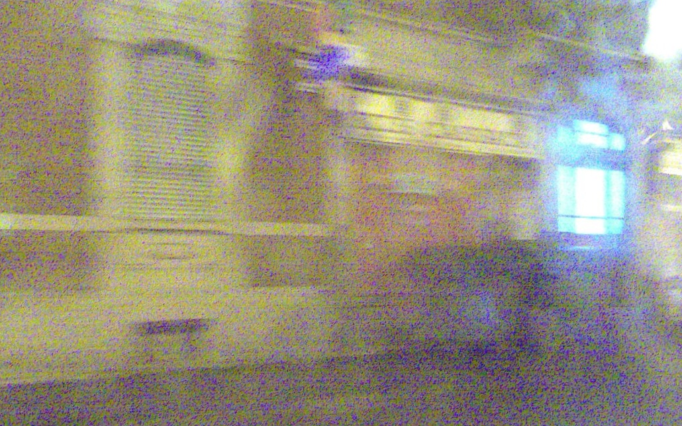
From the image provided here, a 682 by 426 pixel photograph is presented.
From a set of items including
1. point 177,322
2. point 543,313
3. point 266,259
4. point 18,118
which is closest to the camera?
point 18,118

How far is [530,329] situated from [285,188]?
425 cm

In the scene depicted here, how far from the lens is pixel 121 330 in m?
7.10

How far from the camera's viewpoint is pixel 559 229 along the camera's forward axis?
10.6m

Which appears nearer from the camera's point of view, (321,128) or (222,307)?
(222,307)

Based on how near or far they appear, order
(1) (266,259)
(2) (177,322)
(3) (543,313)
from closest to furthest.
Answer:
(2) (177,322)
(1) (266,259)
(3) (543,313)

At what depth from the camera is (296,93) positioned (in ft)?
27.5

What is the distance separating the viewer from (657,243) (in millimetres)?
11788

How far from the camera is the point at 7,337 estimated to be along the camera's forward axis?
21.4ft

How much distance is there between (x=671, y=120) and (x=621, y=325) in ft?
14.0

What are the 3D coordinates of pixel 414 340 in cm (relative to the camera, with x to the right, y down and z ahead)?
(102, 169, 888)

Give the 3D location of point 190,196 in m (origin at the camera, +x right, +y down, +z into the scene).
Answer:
(-1.78, -0.19, 7.80)

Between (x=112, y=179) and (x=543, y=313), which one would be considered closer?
(x=112, y=179)

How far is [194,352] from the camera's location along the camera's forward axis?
7637 millimetres

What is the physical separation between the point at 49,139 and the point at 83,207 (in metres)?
0.74

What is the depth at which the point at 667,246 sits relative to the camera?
40.3 ft

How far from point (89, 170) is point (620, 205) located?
29.3 ft

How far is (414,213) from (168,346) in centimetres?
379

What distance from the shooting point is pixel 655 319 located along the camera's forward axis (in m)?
11.5

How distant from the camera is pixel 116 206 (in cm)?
723

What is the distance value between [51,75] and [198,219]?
6.96 feet

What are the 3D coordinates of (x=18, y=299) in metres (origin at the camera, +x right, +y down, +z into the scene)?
(-3.26, 0.84, 6.64)

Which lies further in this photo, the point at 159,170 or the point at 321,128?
the point at 321,128
